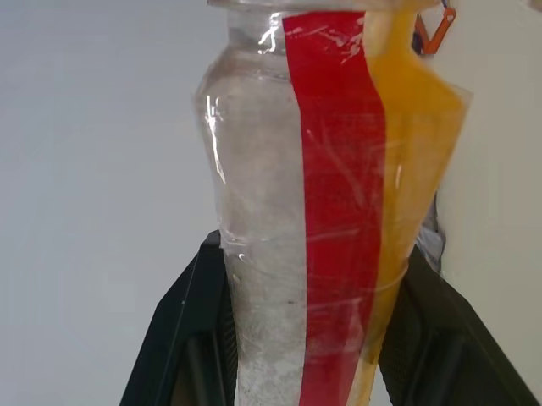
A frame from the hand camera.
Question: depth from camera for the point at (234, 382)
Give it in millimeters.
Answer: 75 mm

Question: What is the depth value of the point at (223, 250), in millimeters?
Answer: 71 mm

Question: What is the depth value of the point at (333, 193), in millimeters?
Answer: 60 mm

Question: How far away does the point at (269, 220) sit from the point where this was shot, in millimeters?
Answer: 63 mm

